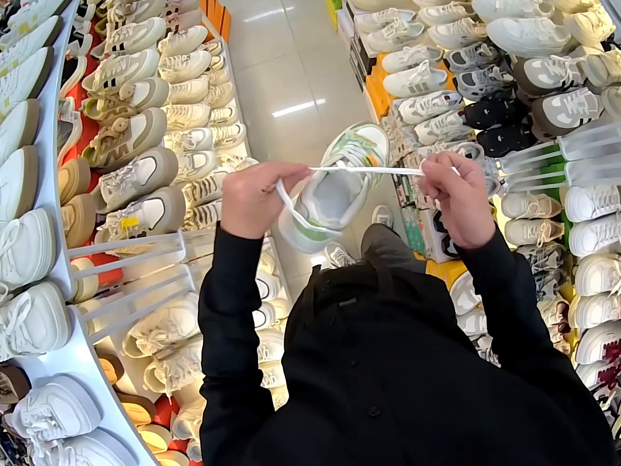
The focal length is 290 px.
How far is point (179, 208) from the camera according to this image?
22.15 inches

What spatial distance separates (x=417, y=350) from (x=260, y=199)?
0.24 metres

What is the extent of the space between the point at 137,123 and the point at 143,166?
0.346 feet

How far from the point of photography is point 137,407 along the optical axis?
48.0cm

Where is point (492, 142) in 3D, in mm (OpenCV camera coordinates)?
(564, -308, 768)

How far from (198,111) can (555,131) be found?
1013mm

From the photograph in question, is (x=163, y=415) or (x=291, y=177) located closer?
(x=291, y=177)

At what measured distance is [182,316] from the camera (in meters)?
0.53

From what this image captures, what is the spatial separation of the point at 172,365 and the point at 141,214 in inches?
12.47

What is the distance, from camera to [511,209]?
0.79 m

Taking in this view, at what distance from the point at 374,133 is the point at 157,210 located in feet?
1.42

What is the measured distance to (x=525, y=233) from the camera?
765 millimetres

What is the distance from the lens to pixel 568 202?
48.0cm

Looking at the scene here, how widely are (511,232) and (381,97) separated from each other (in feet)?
2.43

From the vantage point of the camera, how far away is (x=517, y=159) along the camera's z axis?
0.76 meters

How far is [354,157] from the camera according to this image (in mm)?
363

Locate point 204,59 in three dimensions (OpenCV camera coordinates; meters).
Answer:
(-0.379, -0.624, 0.852)

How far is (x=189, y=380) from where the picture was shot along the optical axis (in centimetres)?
52.6

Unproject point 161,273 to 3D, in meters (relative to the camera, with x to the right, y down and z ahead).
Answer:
(-0.337, 0.082, 0.595)
